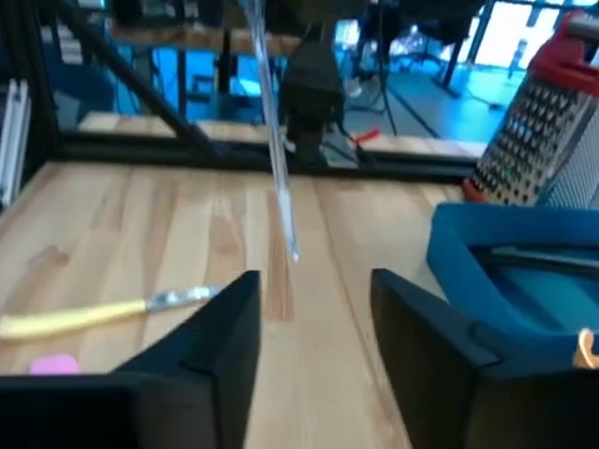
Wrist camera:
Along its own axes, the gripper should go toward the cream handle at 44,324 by 21 cm to the left and 14 cm down.
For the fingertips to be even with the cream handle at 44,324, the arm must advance 18 cm.
